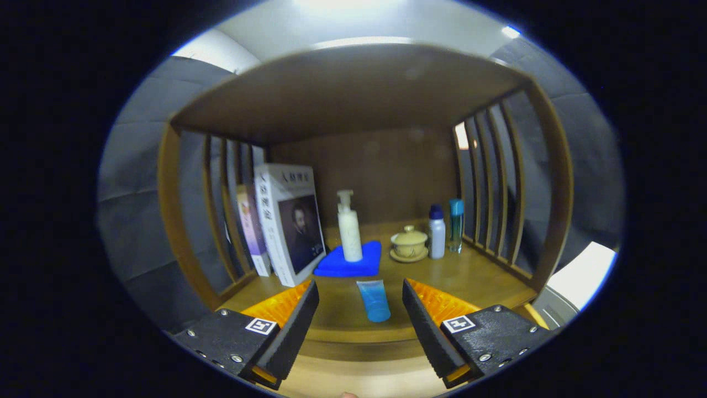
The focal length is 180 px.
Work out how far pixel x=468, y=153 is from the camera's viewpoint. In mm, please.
The depth is 370 mm.
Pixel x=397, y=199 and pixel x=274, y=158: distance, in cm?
It's about 36.4 cm.
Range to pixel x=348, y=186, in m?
It's roughly 0.467 m from the lens.
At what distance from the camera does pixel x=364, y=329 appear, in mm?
190 mm or so.
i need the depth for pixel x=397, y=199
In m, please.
0.471 m or so.
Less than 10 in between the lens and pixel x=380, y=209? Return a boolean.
False
